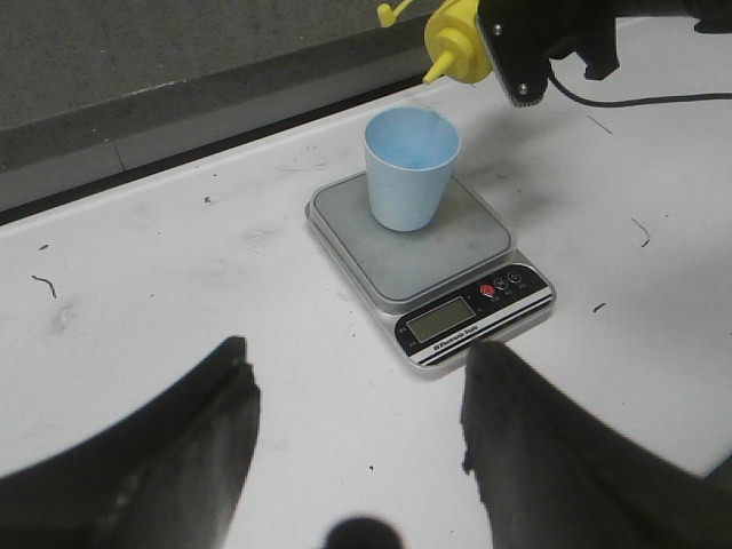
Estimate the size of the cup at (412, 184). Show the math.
True span ≈ 10.0 cm
Edges: (412, 108), (412, 230)
Span in the image = 230 - 108 = 122 px
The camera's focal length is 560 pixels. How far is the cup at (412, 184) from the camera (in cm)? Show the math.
Distance = focal length × true span / span in the image = 560 × 10.0 / 122 = 45.9 cm
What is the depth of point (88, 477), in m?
0.07
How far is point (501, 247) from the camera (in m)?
0.48
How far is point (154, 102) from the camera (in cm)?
51.1
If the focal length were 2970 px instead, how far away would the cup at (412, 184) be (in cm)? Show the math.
Distance = focal length × true span / span in the image = 2970 × 10.0 / 122 = 243.4 cm
